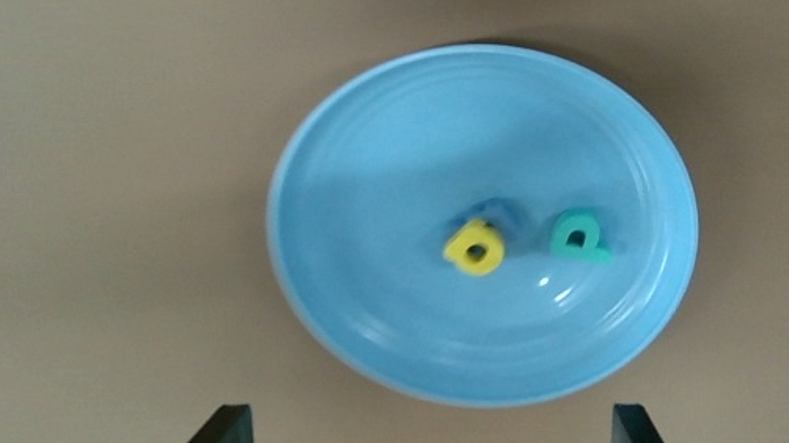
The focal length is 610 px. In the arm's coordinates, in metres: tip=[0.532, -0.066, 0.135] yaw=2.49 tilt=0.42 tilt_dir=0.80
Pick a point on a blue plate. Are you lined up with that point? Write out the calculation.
Blue plate: at (448, 132)
Where the gripper would land: (465, 172)
Error right in the picture ~ -0.007 m
Error up in the picture ~ 0.020 m
Picture right, in the arm's axes = (cos(yaw), sin(yaw)) = (cos(2.49), sin(2.49)) = (-0.795, 0.606)
Picture up, in the arm's axes = (-sin(yaw), cos(yaw)) = (-0.606, -0.795)
Move = error right * picture right + error up * picture up = -0.007 * (-0.795, 0.606) + 0.020 * (-0.606, -0.795) = (-0.007, -0.020) m
Goal = tip + move = (0.532, -0.066) + (-0.007, -0.020) = (0.525, -0.086) m
Distance to move = sqrt((-0.007)**2 + (-0.020)**2) = 0.021 m
Lined up (within 0.02 m)? 0.021 >= 0.02, so no
